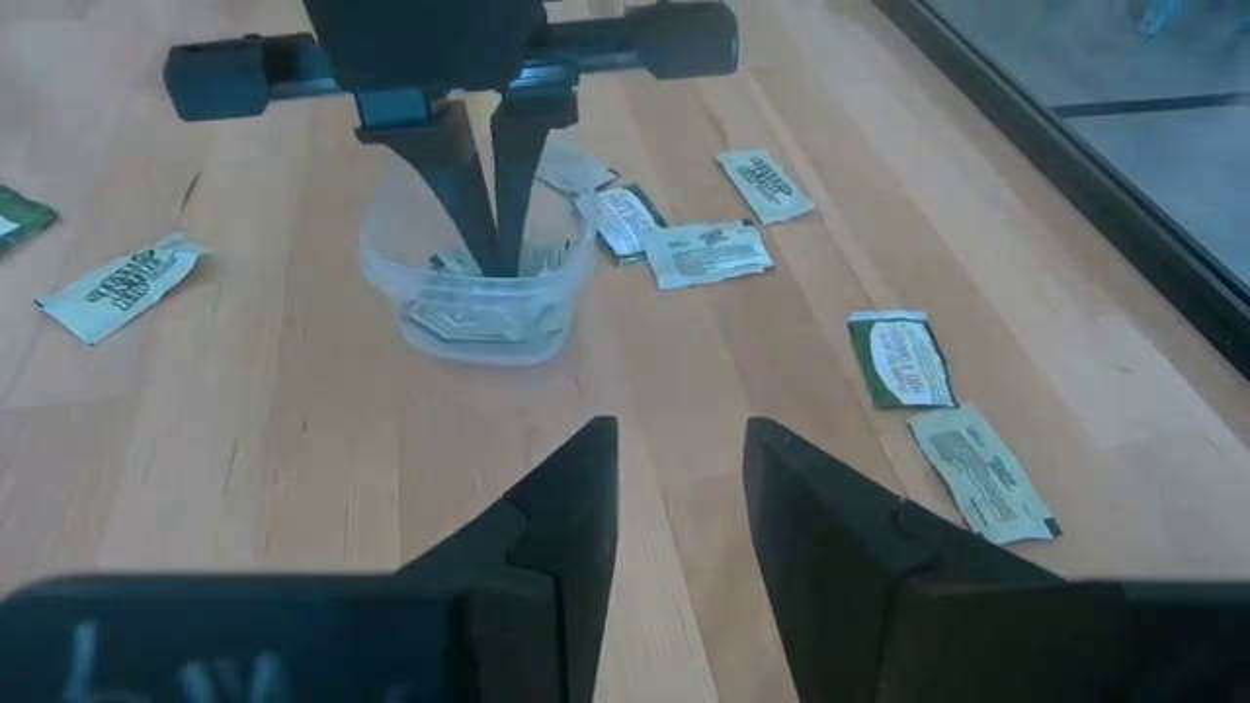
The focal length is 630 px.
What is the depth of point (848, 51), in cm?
46.0
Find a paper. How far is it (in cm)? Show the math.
Location: (1004, 510)
Endpoints: (941, 411), (1023, 539)
Size in the image = sqrt((1023 - 941)^2 + (539 - 411)^2) = 152 px
True size: about 5.7 cm
Distance = focal length * true size / size in the image = 630 * 5.7 / 152 = 23.6 cm
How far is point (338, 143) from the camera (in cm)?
34.4
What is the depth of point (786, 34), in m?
0.469
